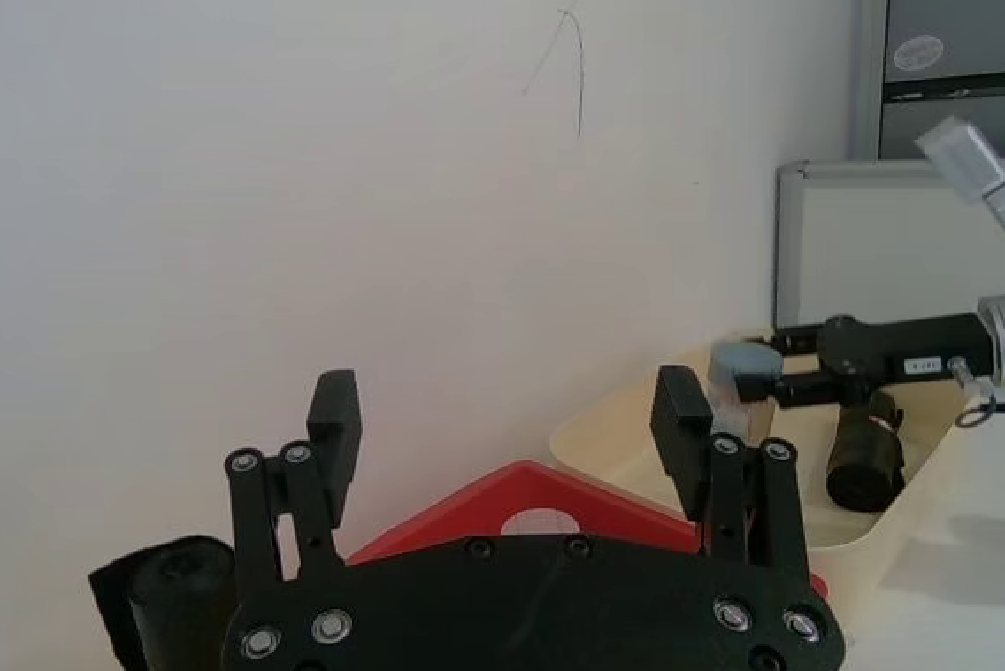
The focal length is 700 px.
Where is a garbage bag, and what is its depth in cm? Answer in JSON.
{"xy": [864, 457], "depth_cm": 59.3}
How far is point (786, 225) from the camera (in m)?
1.009
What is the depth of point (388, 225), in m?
0.493
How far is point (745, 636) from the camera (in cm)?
11.5
